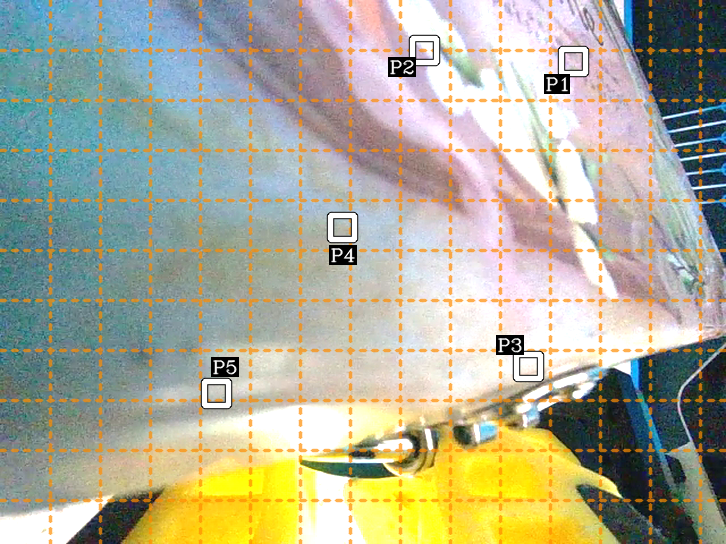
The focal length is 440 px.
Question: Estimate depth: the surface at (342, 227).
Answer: Around 5.3 cm.

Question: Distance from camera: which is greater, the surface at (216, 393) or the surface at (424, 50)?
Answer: The surface at (424, 50), it's more distant.

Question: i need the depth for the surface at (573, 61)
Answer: 10.9 cm or so.

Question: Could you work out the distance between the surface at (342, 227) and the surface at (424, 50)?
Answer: My estimate is 3.4 cm.

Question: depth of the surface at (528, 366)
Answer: Around 6.7 cm.

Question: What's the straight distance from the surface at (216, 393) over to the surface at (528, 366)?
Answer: My estimate is 4.6 cm.

